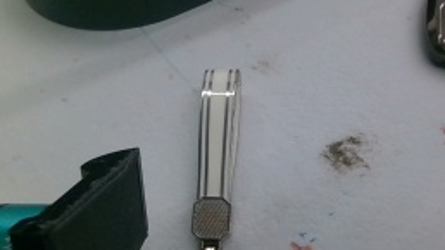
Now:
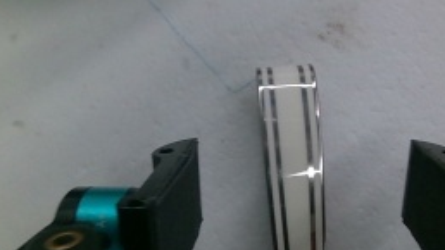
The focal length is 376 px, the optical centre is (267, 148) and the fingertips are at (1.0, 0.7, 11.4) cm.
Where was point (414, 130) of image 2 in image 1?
[306, 116]
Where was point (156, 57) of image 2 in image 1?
[153, 73]
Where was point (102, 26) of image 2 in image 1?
[126, 58]
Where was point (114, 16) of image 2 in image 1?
[134, 53]
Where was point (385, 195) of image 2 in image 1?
[282, 150]
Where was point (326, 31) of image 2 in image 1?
[257, 65]
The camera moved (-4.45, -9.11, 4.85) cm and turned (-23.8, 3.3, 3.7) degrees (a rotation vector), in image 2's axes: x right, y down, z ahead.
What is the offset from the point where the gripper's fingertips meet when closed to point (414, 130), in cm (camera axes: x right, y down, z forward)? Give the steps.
Match in image 1: (306, 116)
Lens distortion: small
Corrected for the turn = (306, 116) rotated by (23.8, -3.3, -3.7) degrees = (280, -59)
Parallax in y = -59 - 130 = -189 px
Pixels from centre = -59 - 148 = -207 px
Depth = (focal length * move down - pixels from centre * move ahead) / parallax = (376 * (-9.11) - (-207) * 4.85) / (-189) = (-3425.36 - (-1003.95)) / (-189) = -2421.41 / (-189) = 12.8 cm
Right of the camera = (x - centre x) * depth / focal length = (414 - 267) * 12.8 / 376 = 5.0 cm
Down from the camera = (y - centre y) * depth / focal length = (130 - 148) * 12.8 / 376 = -0.6 cm
From the fingertips = (right, down, depth) - fingertips = (5.0, -0.6, 12.8) - (1.0, 0.7, 11.4) = (4.0, -1.3, 1.4) cm
Between the fingers? no
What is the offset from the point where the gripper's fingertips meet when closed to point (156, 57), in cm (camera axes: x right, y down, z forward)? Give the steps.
Match in image 1: (153, 73)
Lens distortion: small
Corrected for the turn = (153, 73) rotated by (23.8, -3.3, -3.7) degrees = (92, -109)
Parallax in y = -109 - 57 = -166 px
Pixels from centre = -109 - 148 = -257 px
Depth = (focal length * move down - pixels from centre * move ahead) / parallax = (376 * (-9.11) - (-257) * 4.85) / (-166) = (-3425.36 - (-1246.45)) / (-166) = -2178.91 / (-166) = 13.1 cm
Right of the camera = (x - centre x) * depth / focal length = (156 - 267) * 13.1 / 376 = -3.9 cm
Down from the camera = (y - centre y) * depth / focal length = (57 - 148) * 13.1 / 376 = -3.2 cm
From the fingertips = (right, down, depth) - fingertips = (-3.9, -3.2, 13.1) - (1.0, 0.7, 11.4) = (-4.9, -3.9, 1.7) cm
Between the fingers? no
